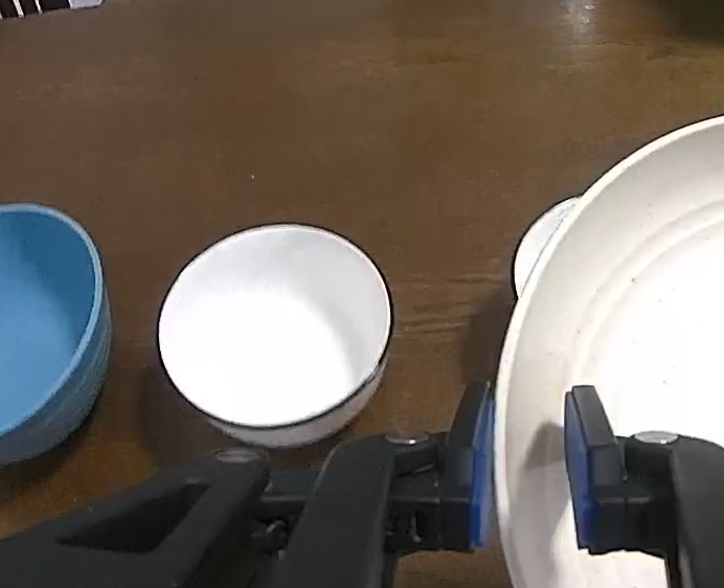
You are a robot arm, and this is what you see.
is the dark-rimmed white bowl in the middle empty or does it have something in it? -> It looks empty.
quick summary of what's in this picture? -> A black gripper with blue pads is at the rim of a big white dish on a brown wooden surface, with a white bowl and a blue bowl to the left.
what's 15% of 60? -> 15% of 60 is 9.
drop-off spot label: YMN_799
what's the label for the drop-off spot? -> YMN_799
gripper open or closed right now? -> It's open, with a gap between the two fingers.
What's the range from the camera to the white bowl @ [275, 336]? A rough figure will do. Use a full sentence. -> As far as I can tell, the white bowl @ [275, 336] is 422 mm from the camera.
